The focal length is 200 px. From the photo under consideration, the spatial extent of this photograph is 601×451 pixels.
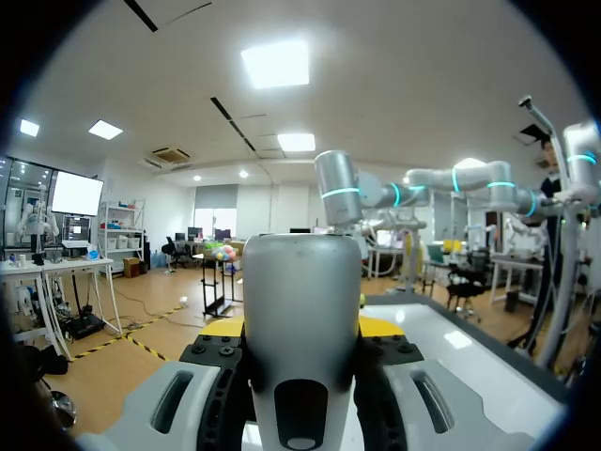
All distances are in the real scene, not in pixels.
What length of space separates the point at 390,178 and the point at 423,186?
4.296m

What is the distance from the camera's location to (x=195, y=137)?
8.992 feet

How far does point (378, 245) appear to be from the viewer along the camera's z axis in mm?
4319

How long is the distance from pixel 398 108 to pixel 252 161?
10.149ft

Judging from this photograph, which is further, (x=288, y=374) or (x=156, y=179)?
(x=156, y=179)

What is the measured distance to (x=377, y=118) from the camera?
2.320m

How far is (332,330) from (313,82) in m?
2.325

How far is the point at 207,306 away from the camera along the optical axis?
212.5 cm

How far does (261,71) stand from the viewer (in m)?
1.418

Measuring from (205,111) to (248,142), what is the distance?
3.864 feet

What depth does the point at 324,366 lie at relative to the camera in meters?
0.067

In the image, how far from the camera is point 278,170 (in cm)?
456.9

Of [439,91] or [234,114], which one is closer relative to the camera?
[439,91]

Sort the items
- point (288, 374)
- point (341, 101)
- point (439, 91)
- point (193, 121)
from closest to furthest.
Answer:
point (288, 374) → point (439, 91) → point (341, 101) → point (193, 121)

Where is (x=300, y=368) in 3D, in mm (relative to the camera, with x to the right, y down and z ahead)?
(-2, 54, 65)

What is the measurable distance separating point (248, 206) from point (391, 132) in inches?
151.84

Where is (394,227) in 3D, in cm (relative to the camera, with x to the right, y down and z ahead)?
(85.8, -4.3, 177.0)

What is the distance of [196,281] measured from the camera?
139.67 inches

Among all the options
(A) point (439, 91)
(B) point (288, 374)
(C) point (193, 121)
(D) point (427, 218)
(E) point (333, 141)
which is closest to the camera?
(B) point (288, 374)

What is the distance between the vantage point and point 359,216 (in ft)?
1.543

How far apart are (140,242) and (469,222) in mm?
8204

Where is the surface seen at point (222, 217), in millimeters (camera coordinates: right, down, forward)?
(-2274, -408, 5119)

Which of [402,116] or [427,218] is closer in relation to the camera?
[402,116]
